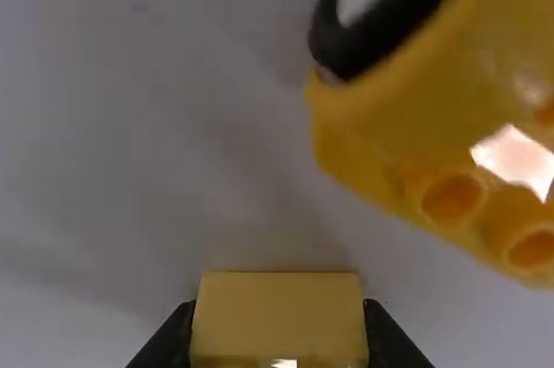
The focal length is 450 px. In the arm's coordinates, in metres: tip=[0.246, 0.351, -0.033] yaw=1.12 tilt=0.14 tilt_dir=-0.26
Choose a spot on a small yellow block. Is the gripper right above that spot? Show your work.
Small yellow block: pixel (277, 324)
Spot straight below the gripper: (281, 326)
Offset right in the image ≈ -0.001 m
Offset up in the image ≈ 0.013 m
Image right, in the arm's axes = (cos(yaw), sin(yaw)) = (cos(1.12), sin(1.12)) = (0.436, 0.900)
Image up, in the arm's axes = (-sin(yaw), cos(yaw)) = (-0.900, 0.436)
Move = offset right * image right + offset up * image up = -0.001 * (0.436, 0.900) + 0.013 * (-0.900, 0.436) = (-0.012, 0.005) m
New position = tip + move = (0.246, 0.351) + (-0.012, 0.005) = (0.234, 0.356) m
Distance to move = sqrt((-0.012)^2 + 0.005^2) = 0.013 m
Lined up (within 0.02 m)? 0.013 < 0.02, so yes
